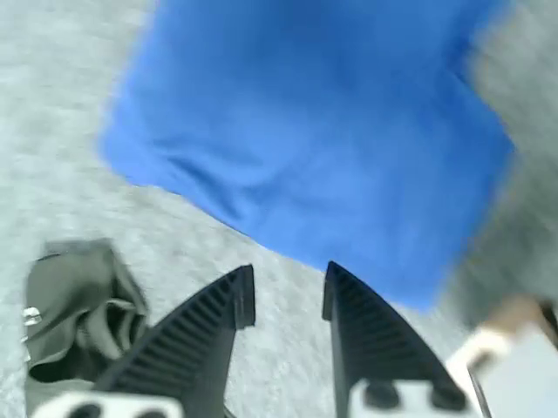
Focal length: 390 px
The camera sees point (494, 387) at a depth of 8.9 inches.
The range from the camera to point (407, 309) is 9.3 inches.
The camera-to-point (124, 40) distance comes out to 9.2 inches.
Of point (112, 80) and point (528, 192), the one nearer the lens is point (528, 192).
